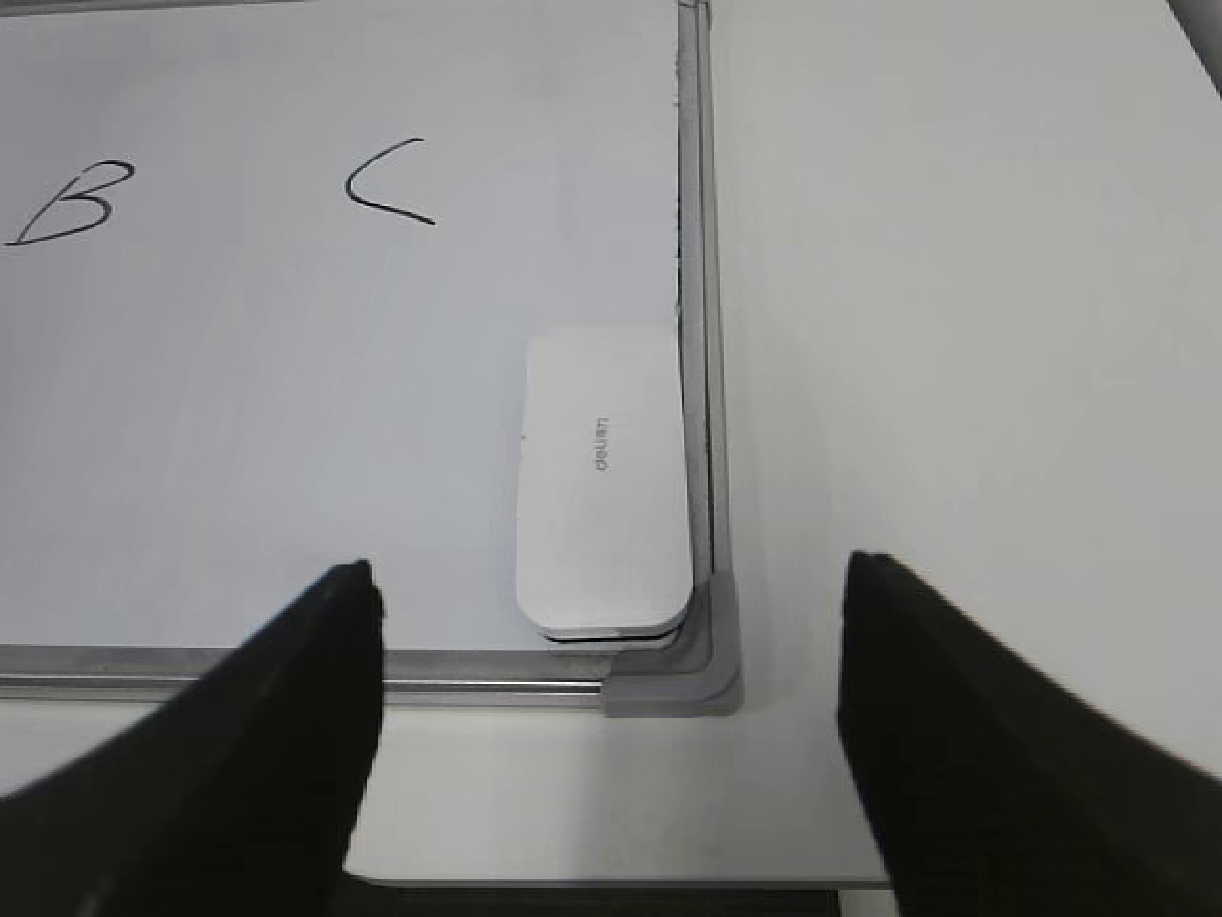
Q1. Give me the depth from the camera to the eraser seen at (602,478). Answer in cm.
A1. Roughly 35.2 cm.

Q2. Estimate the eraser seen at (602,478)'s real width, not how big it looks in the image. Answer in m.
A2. I'd put it at 0.063 m.

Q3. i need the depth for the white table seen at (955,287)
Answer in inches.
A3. It's 16.9 in away.

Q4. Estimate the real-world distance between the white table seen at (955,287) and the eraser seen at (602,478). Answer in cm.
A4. Around 19.6 cm, point to point.

